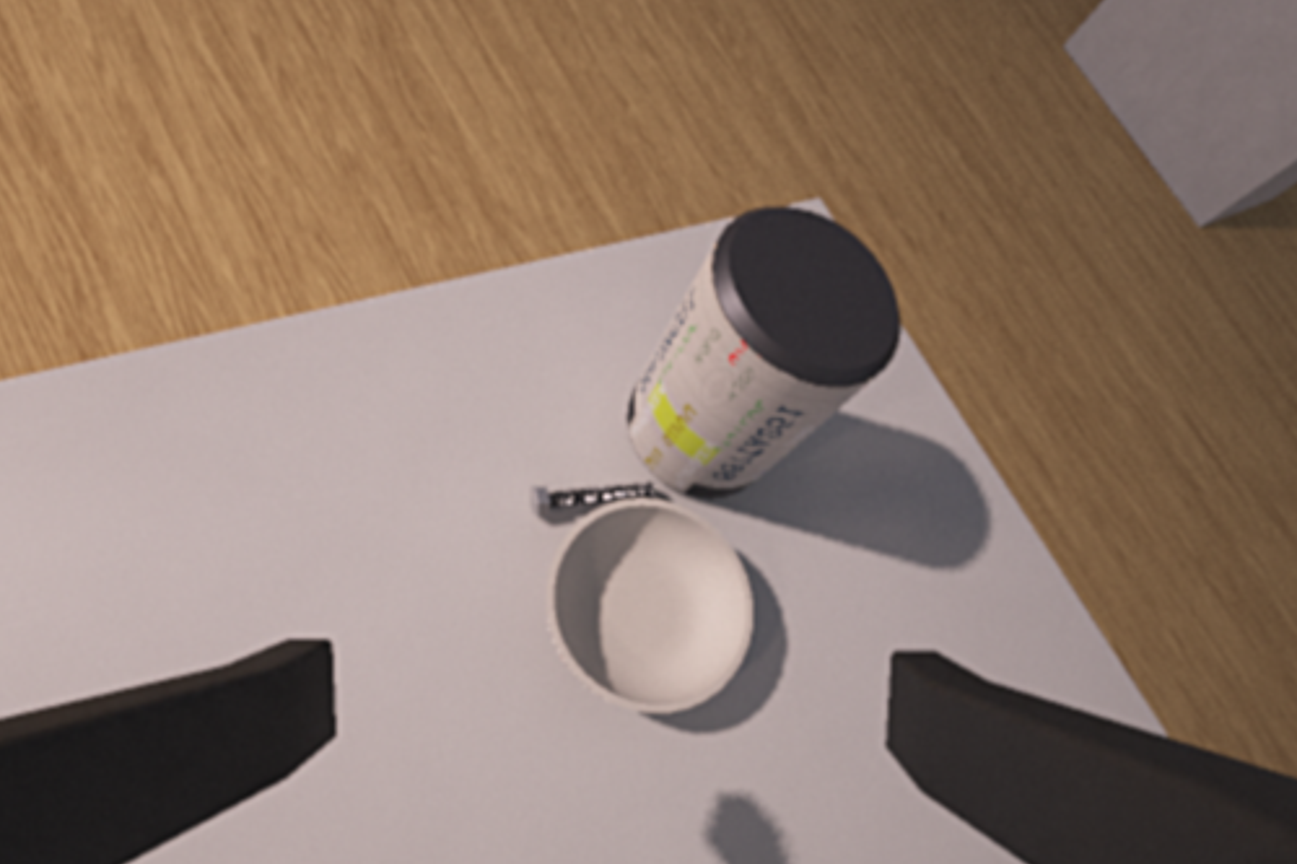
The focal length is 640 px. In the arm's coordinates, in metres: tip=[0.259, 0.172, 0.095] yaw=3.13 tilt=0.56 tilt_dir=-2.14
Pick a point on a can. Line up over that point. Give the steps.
Can: pixel (761, 351)
Where the gripper would land: (519, 727)
Offset right in the picture ≈ 0.053 m
Offset up in the picture ≈ 0.113 m
Picture right, in the arm's axes = (cos(yaw), sin(yaw)) = (cos(3.13), sin(3.13)) = (-1.000, 0.012)
Picture up, in the arm's axes = (-sin(yaw), cos(yaw)) = (-0.012, -1.000)
Move = offset right × picture right + offset up × picture up = 0.053 × (-1.000, 0.012) + 0.113 × (-0.012, -1.000) = (-0.054, -0.112) m
Goal = tip + move = (0.259, 0.172) + (-0.054, -0.112) = (0.205, 0.060) m
Length of the move = √((-0.054)² + (-0.112)²) = 0.124 m
Lined up already (within 0.02 m)? 0.124 ≥ 0.02, so no
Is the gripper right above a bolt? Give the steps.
Bolt: pixel (587, 496)
Where the gripper would land: (519, 727)
Offset right in the picture ≈ 0.019 m
Offset up in the picture ≈ 0.095 m
Picture right, in the arm's axes = (cos(yaw), sin(yaw)) = (cos(3.13), sin(3.13)) = (-1.000, 0.012)
Picture up, in the arm's axes = (-sin(yaw), cos(yaw)) = (-0.012, -1.000)
Move = offset right × picture right + offset up × picture up = 0.019 × (-1.000, 0.012) + 0.095 × (-0.012, -1.000) = (-0.020, -0.095) m
Goal = tip + move = (0.259, 0.172) + (-0.020, -0.095) = (0.239, 0.077) m
Length of the move = √((-0.020)² + (-0.095)²) = 0.097 m
Lined up (within 0.02 m)? 0.097 ≥ 0.02, so no
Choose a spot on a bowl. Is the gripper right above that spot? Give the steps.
Bowl: pixel (649, 605)
Where the gripper would land: (519, 727)
Offset right in the picture ≈ 0.049 m
Offset up in the picture ≈ 0.052 m
Picture right, in the arm's axes = (cos(yaw), sin(yaw)) = (cos(3.13), sin(3.13)) = (-1.000, 0.012)
Picture up, in the arm's axes = (-sin(yaw), cos(yaw)) = (-0.012, -1.000)
Move = offset right × picture right + offset up × picture up = 0.049 × (-1.000, 0.012) + 0.052 × (-0.012, -1.000) = (-0.050, -0.051) m
Goal = tip + move = (0.259, 0.172) + (-0.050, -0.051) = (0.209, 0.121) m
Length of the move = √((-0.050)² + (-0.051)²) = 0.071 m
Lined up (within 0.02 m)? 0.071 ≥ 0.02, so no
